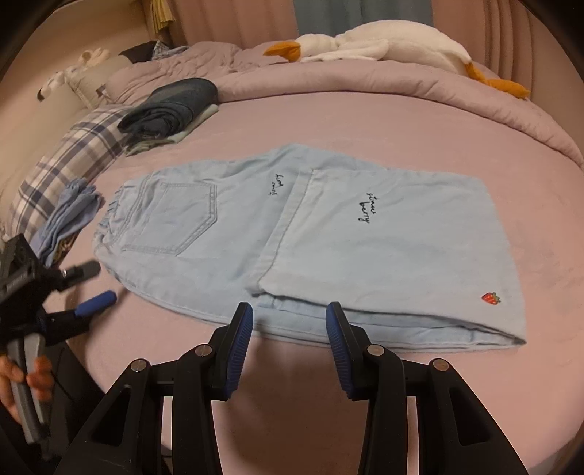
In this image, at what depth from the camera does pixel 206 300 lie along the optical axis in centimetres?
14.8

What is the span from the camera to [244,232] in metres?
0.179

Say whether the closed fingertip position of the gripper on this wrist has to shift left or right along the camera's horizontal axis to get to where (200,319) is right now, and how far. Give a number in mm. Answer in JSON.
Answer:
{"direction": "left", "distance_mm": 63}

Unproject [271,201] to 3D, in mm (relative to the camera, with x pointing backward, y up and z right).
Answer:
(-197, 44, -17)

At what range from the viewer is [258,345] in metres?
0.126

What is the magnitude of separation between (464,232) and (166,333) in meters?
0.237

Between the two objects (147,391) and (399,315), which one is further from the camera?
(399,315)

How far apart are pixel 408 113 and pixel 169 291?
43.2 centimetres

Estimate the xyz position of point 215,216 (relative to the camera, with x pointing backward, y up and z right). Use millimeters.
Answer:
(-199, 31, -69)

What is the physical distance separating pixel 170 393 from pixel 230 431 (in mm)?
60

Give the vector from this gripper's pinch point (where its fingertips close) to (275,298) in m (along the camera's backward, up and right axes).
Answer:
(-0.011, 0.006, -0.010)

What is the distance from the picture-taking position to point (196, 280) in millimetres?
160

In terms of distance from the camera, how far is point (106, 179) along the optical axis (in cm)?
35.3

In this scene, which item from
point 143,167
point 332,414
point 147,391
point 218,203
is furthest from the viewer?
point 143,167

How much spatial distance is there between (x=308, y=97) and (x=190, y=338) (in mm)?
468

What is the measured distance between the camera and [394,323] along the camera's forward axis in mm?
115

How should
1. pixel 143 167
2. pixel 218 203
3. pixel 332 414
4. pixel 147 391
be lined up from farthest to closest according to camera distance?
pixel 143 167
pixel 218 203
pixel 332 414
pixel 147 391

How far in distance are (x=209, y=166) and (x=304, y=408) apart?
25.3 centimetres

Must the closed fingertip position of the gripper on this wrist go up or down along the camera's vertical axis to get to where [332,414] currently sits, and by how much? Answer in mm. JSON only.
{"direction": "down", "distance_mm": 48}

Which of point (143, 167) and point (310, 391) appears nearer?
point (310, 391)

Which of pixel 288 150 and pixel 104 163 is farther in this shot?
pixel 104 163

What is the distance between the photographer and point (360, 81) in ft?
1.173

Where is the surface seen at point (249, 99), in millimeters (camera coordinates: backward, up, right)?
(-447, 359, -96)

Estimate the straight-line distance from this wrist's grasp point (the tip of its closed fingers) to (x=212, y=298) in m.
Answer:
0.059

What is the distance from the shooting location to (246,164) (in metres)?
0.237

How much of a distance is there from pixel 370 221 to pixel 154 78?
0.878 meters

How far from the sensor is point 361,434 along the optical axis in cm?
8.3
